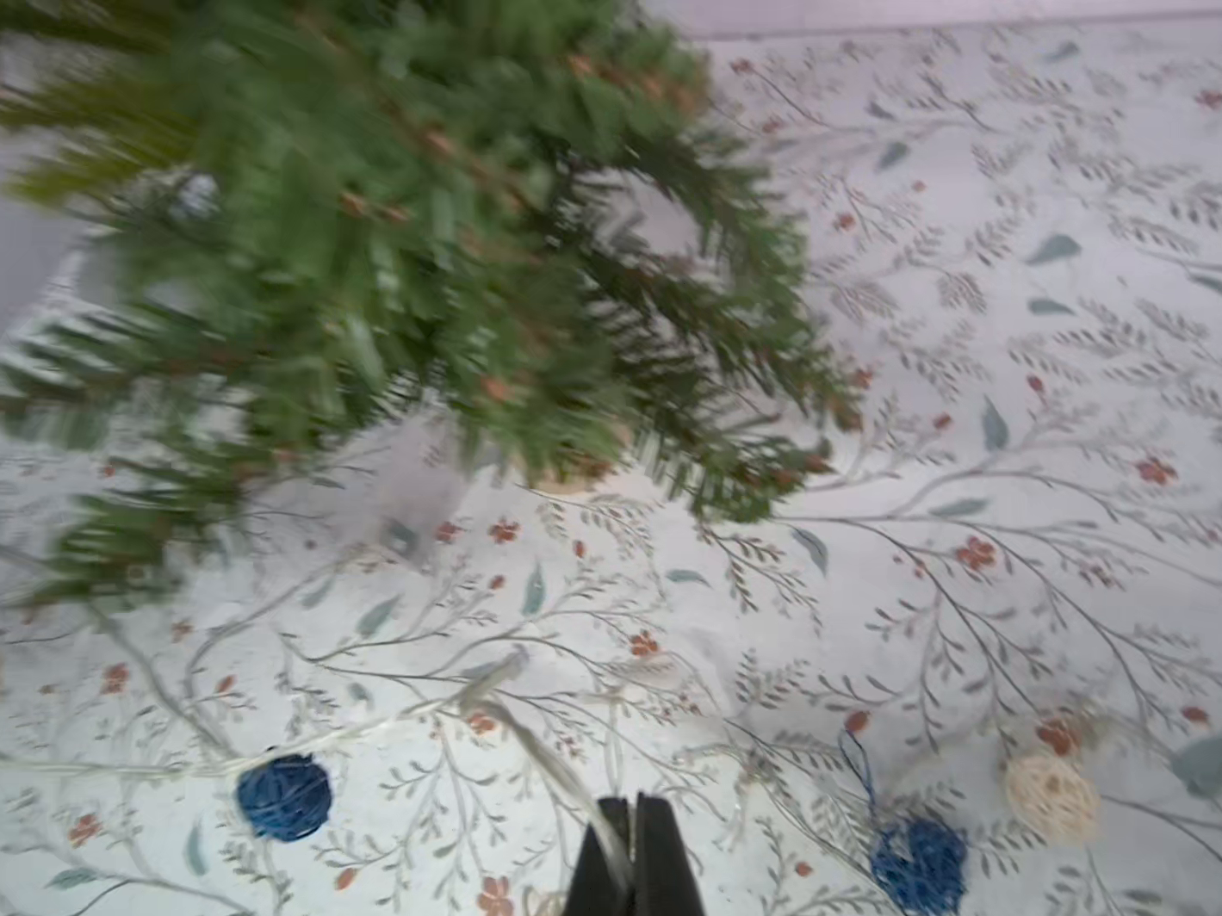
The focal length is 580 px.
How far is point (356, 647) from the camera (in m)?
0.324
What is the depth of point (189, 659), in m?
0.343
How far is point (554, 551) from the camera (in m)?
0.322
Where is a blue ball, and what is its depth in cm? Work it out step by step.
Pixel: (284, 797)
Endpoints: (244, 819), (330, 779)
Apparent span = sqrt((330 - 244)^2 + (819 - 779)^2) = 95 px
True span ≈ 4.8 cm
Depth = focal length * true span / apparent span = 580 * 4.8 / 95 = 29.3 cm
